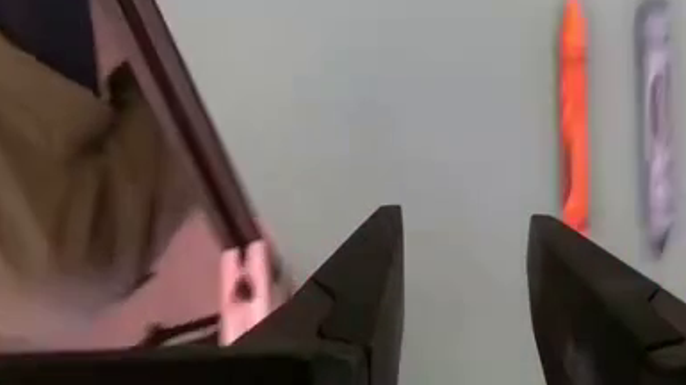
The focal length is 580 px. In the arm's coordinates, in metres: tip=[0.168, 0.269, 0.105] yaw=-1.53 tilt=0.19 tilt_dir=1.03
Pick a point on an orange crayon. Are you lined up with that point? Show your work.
Orange crayon: at (574, 111)
Spot straight below the gripper: (493, 119)
Gap right in the picture ≈ 0.028 m
Gap up in the picture ≈ 0.004 m
Picture right, in the arm's axes = (cos(yaw), sin(yaw)) = (cos(-1.53), sin(-1.53)) = (0.041, -0.999)
Picture up, in the arm's axes = (-sin(yaw), cos(yaw)) = (0.999, 0.041)
Move = gap right · picture right + gap up · picture up = 0.028 · (0.041, -0.999) + 0.004 · (0.999, 0.041) = (0.005, -0.028) m
Target = tip + move = (0.168, 0.269) + (0.005, -0.028) = (0.173, 0.241) m
Length of the move = √(0.005² + (-0.028)²) = 0.028 m
Lined up (within 0.02 m)? 0.028 ≥ 0.02, so no
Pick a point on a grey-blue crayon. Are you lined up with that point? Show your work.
Grey-blue crayon: at (654, 123)
Spot straight below the gripper: (493, 119)
Gap right in the picture ≈ 0.056 m
Gap up in the picture ≈ 0.001 m
Picture right, in the arm's axes = (cos(yaw), sin(yaw)) = (cos(-1.53), sin(-1.53)) = (0.041, -0.999)
Picture up, in the arm's axes = (-sin(yaw), cos(yaw)) = (0.999, 0.041)
Move = gap right · picture right + gap up · picture up = 0.056 · (0.041, -0.999) + 0.001 · (0.999, 0.041) = (0.003, -0.056) m
Target = tip + move = (0.168, 0.269) + (0.003, -0.056) = (0.171, 0.213) m
Length of the move = √(0.003² + (-0.056)²) = 0.056 m
Lined up (within 0.02 m)? 0.056 ≥ 0.02, so no
